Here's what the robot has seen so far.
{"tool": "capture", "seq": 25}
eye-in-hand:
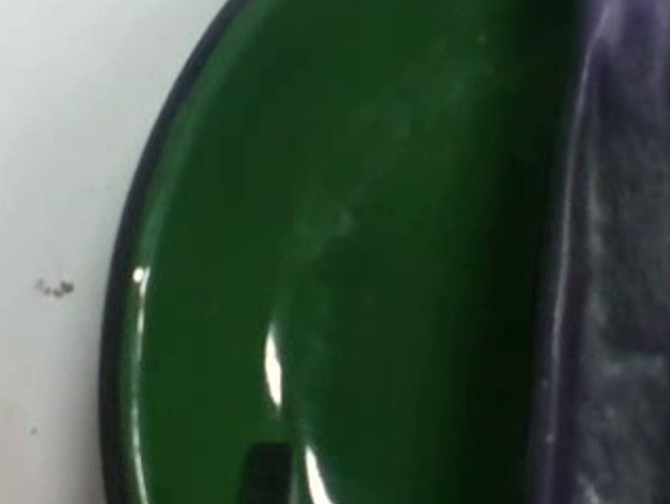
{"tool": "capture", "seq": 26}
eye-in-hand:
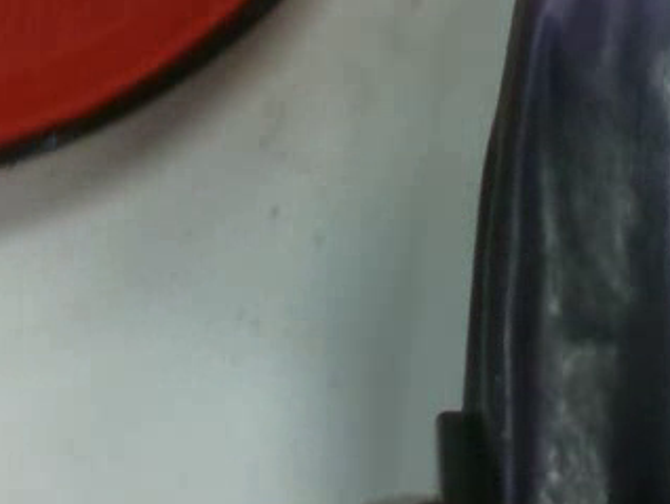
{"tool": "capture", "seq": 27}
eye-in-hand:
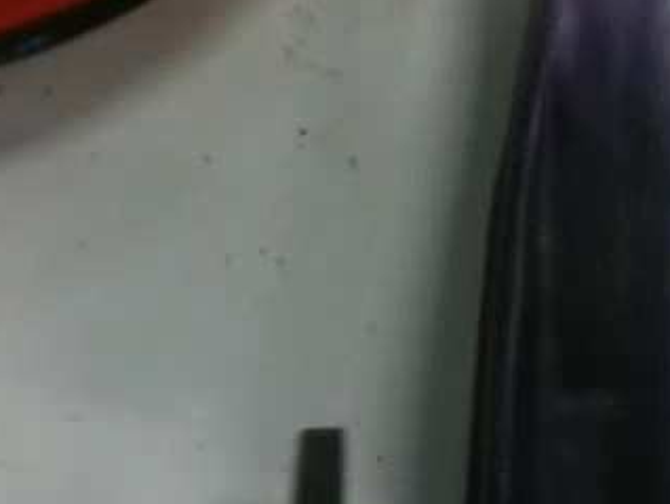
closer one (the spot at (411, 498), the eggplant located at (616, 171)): eggplant located at (616, 171)
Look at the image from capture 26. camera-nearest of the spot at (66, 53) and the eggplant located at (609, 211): eggplant located at (609, 211)
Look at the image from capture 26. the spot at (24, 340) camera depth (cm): 27.5
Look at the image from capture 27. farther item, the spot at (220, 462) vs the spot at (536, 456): spot at (220, 462)
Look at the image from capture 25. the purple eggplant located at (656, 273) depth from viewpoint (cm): 19.9
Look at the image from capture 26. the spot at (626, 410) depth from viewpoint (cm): 16.1
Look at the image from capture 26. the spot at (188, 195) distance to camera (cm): 27.1
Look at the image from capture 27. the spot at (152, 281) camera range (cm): 23.6
